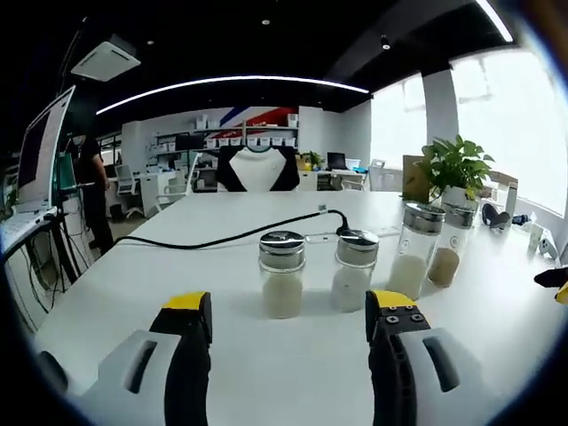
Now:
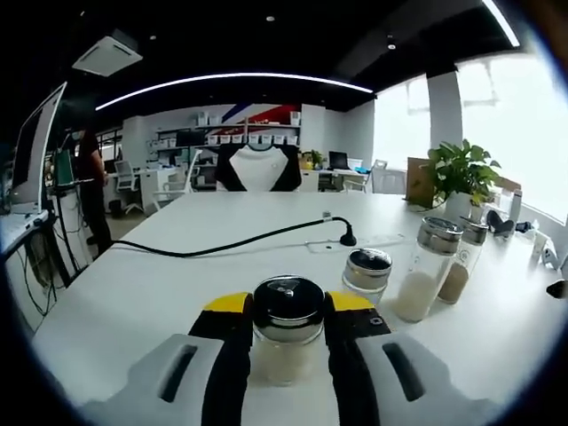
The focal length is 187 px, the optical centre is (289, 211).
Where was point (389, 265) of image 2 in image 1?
[376, 243]
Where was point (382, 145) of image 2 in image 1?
[380, 145]
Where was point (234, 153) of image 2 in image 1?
[234, 155]
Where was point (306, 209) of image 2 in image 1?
[304, 205]
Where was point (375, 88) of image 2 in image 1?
[371, 88]
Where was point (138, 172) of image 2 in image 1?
[139, 176]
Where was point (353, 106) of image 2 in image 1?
[350, 107]
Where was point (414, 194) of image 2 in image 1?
[410, 191]
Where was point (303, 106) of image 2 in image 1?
[301, 107]
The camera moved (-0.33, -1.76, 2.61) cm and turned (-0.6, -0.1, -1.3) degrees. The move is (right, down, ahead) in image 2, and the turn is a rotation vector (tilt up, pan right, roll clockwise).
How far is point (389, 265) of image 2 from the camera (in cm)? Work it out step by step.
In image 1: (376, 243)
Lens distortion: too large to triangulate
Estimated depth ~ 14.4 cm
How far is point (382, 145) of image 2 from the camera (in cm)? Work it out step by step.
In image 1: (380, 145)
Lens distortion: too large to triangulate
Estimated depth ~ 339.7 cm
